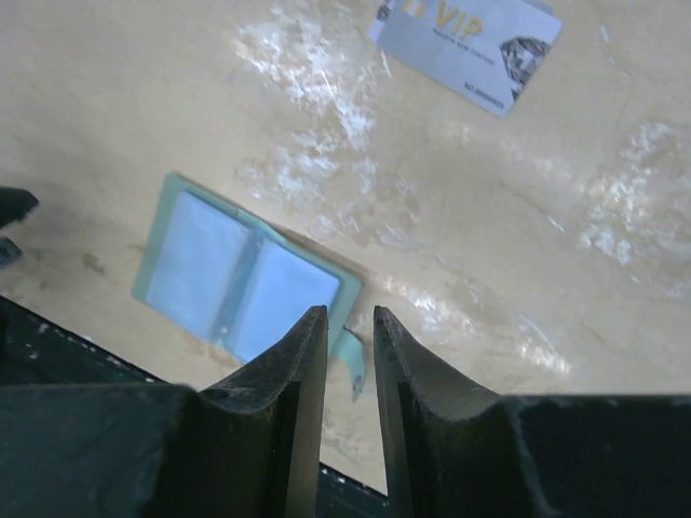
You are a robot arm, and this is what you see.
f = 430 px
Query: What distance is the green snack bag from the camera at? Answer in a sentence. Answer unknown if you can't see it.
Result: unknown
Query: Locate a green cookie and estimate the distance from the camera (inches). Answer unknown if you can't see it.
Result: unknown
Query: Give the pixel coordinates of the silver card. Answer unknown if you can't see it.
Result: (464,44)
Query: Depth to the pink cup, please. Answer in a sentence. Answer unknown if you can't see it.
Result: unknown
